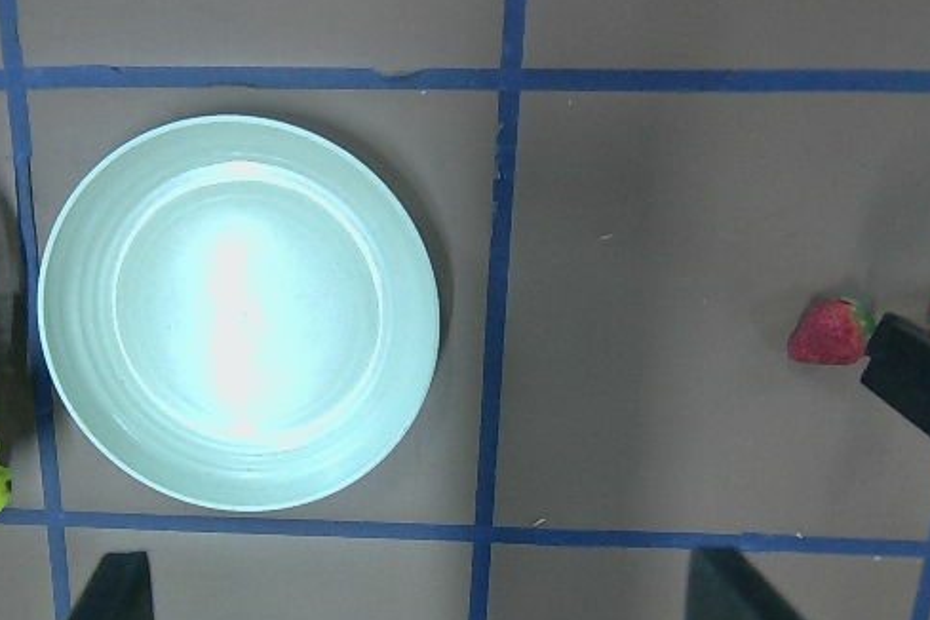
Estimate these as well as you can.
By how much should the gripper move forward to bring its tips level with the strawberry at [835, 326], in inches? Round it.
Something like 11 in.
How far forward is the plate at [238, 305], measured from the fingertips along where the gripper points, in inches? Round it.
Something like 12 in.
So is the strawberry at [835, 326] left of the fingers, or right of them?
From what I can see, right.
Hey, is the hand aimed at the plate to within about 2 in?
no
